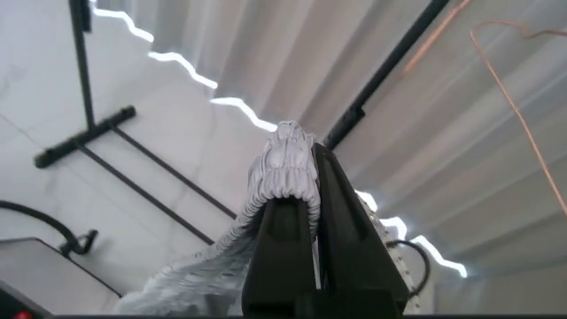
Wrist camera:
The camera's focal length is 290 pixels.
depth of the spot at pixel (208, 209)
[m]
1.108 metres.

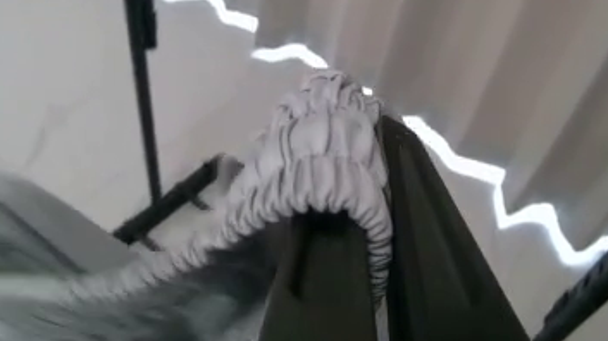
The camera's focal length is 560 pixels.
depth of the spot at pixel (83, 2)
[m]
1.666 metres.

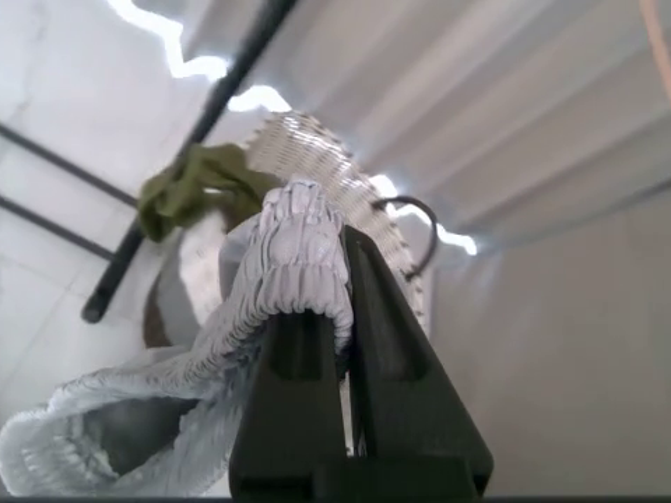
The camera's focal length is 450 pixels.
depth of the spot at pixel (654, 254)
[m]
1.112 metres.

